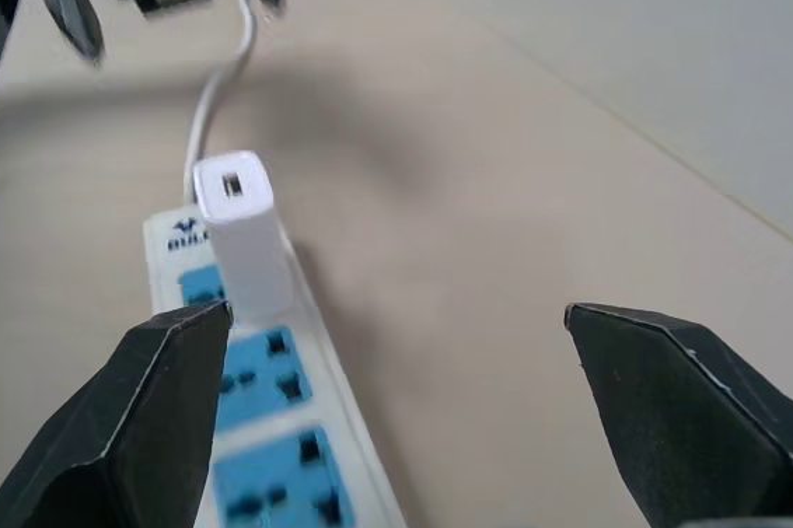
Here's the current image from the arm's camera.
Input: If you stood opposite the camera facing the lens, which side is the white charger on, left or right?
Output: right
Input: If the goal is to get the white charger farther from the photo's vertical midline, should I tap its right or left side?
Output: right
